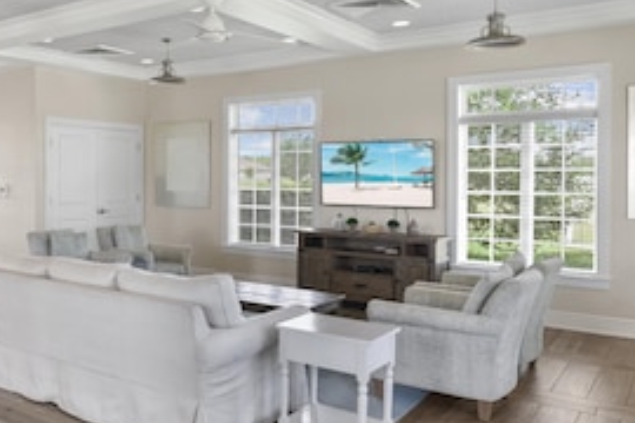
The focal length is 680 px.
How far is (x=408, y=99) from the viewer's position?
7.77 meters

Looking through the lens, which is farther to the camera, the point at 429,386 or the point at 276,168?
the point at 276,168

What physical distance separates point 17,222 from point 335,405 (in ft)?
17.7

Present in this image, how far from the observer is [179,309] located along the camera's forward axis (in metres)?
3.39

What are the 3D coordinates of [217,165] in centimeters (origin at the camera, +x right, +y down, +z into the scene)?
(-137, -62, 901)

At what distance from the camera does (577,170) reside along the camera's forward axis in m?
7.11

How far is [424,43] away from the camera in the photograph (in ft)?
24.6

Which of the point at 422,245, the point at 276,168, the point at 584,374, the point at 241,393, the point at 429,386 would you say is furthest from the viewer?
the point at 276,168

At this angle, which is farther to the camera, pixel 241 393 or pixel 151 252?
pixel 151 252

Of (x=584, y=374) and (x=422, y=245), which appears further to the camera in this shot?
(x=422, y=245)

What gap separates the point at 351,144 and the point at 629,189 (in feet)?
8.75

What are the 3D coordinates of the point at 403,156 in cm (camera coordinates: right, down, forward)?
(85, -60, 772)

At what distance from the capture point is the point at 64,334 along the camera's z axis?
152 inches

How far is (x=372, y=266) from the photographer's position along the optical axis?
24.4ft

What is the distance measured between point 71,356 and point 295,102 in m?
5.32

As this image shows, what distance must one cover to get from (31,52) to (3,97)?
1130 mm

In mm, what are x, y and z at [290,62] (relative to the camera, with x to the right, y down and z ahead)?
(-375, -1809, 8337)

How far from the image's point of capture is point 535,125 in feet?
23.9

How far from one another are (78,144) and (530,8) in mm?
5342

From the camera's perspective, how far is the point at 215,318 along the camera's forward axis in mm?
3604

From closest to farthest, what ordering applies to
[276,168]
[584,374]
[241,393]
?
[241,393]
[584,374]
[276,168]

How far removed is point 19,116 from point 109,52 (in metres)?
1.42

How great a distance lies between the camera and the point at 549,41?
23.4 ft
